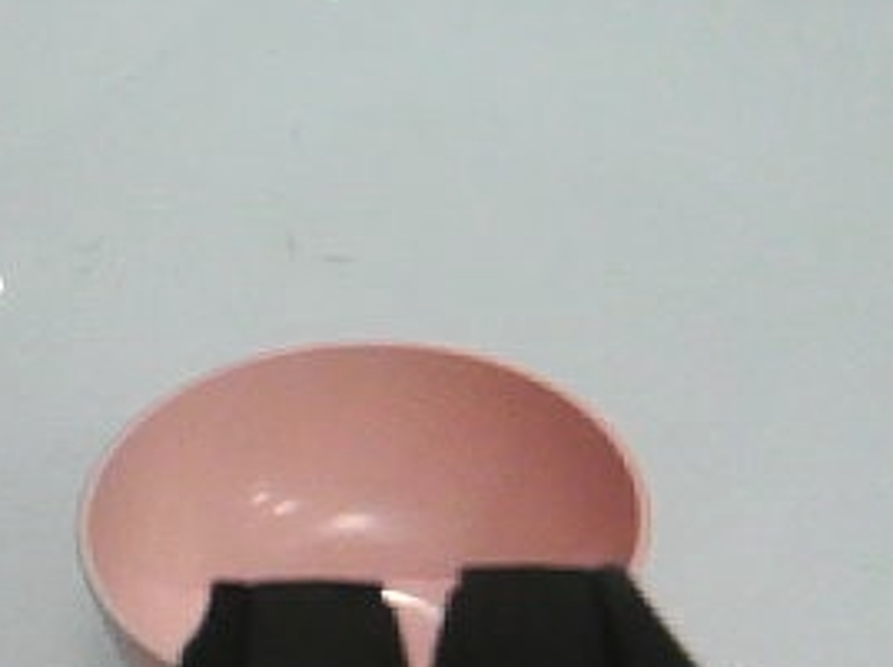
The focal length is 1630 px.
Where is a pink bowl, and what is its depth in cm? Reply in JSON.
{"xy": [396, 469], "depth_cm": 44.0}
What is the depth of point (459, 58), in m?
0.749
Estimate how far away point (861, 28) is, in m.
0.775
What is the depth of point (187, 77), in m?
0.734
